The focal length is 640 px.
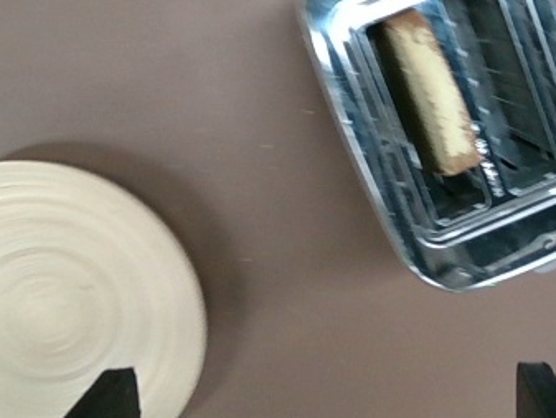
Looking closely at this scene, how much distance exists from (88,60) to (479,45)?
0.343 meters

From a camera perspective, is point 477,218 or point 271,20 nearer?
point 477,218

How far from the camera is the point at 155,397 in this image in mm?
634

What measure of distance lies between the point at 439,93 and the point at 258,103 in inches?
8.70

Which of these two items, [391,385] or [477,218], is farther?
[391,385]

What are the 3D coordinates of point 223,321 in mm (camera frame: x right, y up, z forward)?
(-50, -106, 639)

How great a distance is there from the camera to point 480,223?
0.415 meters

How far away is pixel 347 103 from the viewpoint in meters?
0.397

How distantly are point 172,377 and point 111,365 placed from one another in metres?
0.060

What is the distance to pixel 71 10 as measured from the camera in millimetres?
566

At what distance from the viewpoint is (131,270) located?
61.0cm

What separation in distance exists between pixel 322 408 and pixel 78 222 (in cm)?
29.4

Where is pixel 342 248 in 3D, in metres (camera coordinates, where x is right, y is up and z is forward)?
(0.062, -0.037, 0.609)

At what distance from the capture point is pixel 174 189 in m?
0.608

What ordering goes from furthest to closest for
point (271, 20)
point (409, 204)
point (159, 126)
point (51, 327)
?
point (51, 327) → point (159, 126) → point (271, 20) → point (409, 204)

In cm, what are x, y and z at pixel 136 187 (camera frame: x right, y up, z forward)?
(-12.7, 2.1, 61.0)

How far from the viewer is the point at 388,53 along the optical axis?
1.334ft

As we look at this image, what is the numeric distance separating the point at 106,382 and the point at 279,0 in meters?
0.460

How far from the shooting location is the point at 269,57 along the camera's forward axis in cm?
56.4

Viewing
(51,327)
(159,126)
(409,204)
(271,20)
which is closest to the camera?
(409,204)

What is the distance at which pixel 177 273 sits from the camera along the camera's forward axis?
1.980 ft

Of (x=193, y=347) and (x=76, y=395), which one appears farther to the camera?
(x=76, y=395)

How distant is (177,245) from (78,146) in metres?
0.126
